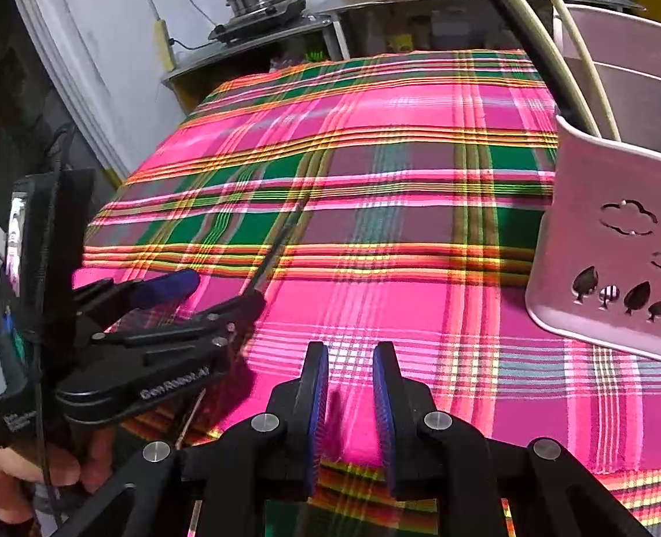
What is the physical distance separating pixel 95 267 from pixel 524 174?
1.354ft

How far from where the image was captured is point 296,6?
3.608ft

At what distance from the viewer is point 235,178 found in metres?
0.332

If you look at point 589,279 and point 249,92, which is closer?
point 589,279

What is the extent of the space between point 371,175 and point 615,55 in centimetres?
20.2

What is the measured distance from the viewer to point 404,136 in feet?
0.973

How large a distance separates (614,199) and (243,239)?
0.245 meters

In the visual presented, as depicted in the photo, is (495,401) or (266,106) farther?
(266,106)

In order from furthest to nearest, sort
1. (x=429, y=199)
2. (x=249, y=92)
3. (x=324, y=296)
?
(x=249, y=92)
(x=429, y=199)
(x=324, y=296)

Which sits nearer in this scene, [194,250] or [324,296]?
[324,296]

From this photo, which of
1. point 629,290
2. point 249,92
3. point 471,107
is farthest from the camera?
point 249,92

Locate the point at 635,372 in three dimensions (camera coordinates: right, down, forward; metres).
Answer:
(0.150, 0.053, 0.123)

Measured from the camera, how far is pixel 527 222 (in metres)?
0.206

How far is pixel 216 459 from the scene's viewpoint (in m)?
0.064

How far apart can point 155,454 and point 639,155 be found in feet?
0.503

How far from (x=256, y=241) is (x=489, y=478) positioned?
23.6 cm

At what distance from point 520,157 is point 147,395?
0.952ft

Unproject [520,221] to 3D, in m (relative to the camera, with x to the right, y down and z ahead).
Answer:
(0.123, -0.031, 0.207)

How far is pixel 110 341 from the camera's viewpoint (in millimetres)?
142

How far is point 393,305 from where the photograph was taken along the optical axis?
195 millimetres

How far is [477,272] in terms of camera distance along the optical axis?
0.632 feet

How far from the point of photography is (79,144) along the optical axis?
1462 mm

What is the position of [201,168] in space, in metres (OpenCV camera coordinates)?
(-0.151, -0.115, 0.385)
